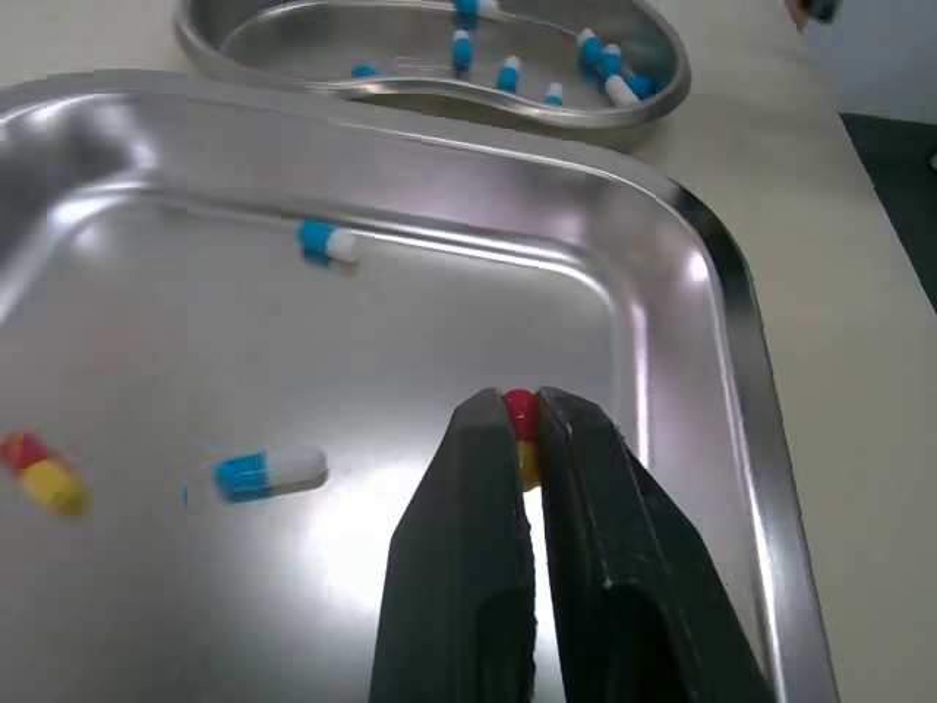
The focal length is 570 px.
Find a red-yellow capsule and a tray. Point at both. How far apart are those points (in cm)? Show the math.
Red-yellow capsule: pixel (40, 472), depth ≈ 12.1 cm
Tray: pixel (258, 43), depth ≈ 22.9 cm
Offset across the image ≈ 15.1 cm
Depth offset = 22.9 - 12.1 = 10.8 cm
Total distance = √(offset across the image² + depth offset²) = √(15.1² + 10.8²) = 18.6 cm
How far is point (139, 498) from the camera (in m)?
0.128
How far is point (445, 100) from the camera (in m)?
0.181
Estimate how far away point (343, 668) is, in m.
0.113
